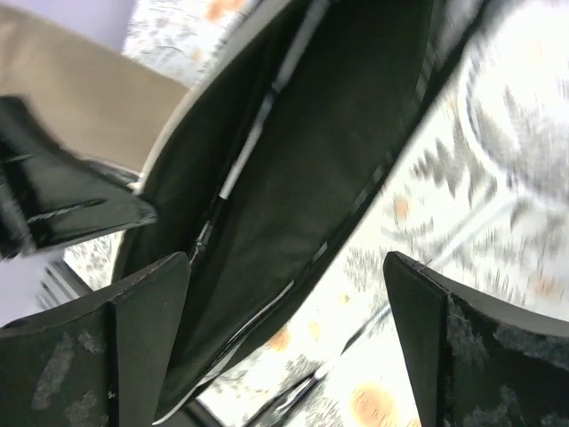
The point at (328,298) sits 0.31m from the camera.
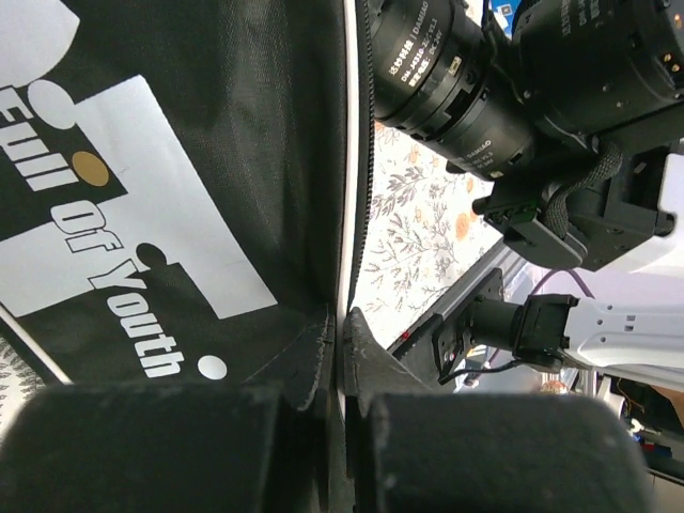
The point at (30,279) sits 0.17m from the camera.
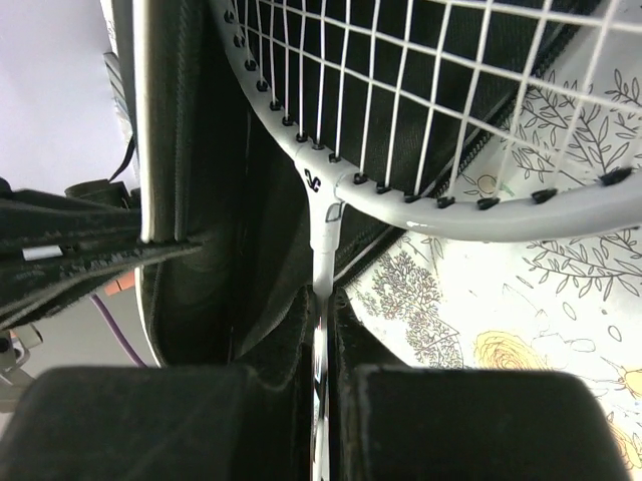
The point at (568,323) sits 0.15m from the camera.
